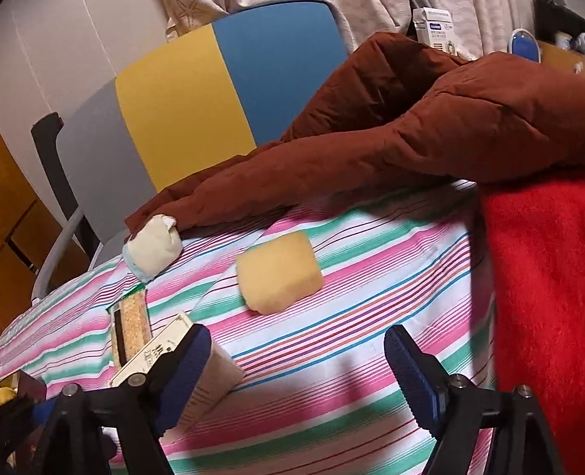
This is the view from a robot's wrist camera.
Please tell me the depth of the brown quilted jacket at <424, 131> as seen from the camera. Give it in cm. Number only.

17.0

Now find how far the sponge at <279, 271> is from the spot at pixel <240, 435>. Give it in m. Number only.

0.131

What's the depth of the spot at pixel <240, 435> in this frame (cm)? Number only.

14.1

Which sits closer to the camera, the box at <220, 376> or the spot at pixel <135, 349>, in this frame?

box at <220, 376>

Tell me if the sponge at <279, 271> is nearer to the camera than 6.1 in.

nope

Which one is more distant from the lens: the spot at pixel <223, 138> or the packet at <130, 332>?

spot at pixel <223, 138>

